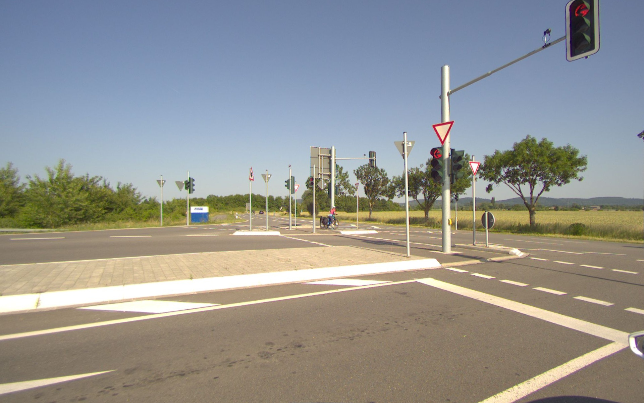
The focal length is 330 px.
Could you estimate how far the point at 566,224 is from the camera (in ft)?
104

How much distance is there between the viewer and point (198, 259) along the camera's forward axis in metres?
7.45

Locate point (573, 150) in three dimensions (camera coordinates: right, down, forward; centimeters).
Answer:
(2450, -508, 3255)

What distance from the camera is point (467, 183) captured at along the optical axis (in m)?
41.6

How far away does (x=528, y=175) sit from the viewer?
37346 mm

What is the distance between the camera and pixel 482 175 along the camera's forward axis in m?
35.3

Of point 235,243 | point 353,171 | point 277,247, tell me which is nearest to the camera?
point 277,247

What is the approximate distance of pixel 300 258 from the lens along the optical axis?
25.9 feet

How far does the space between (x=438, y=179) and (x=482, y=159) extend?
27108mm

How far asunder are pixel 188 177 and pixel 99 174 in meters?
15.8

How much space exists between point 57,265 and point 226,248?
12.9 ft

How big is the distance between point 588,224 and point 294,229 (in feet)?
93.3

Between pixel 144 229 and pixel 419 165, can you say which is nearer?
pixel 144 229

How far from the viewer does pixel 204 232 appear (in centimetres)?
1578

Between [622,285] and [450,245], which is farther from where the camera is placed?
[450,245]

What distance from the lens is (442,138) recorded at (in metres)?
11.1

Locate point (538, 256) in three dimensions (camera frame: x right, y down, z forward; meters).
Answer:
(6.53, 1.53, 10.07)

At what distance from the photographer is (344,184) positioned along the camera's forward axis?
7103cm

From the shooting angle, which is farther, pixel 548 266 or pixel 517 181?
pixel 517 181

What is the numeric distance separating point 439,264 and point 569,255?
5225 mm

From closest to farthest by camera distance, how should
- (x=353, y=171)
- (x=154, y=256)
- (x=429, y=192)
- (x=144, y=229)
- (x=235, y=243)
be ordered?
(x=154, y=256)
(x=235, y=243)
(x=144, y=229)
(x=429, y=192)
(x=353, y=171)

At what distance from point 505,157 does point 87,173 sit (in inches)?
1635

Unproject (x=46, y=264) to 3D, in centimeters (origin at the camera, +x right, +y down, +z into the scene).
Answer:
(-540, 114, 642)
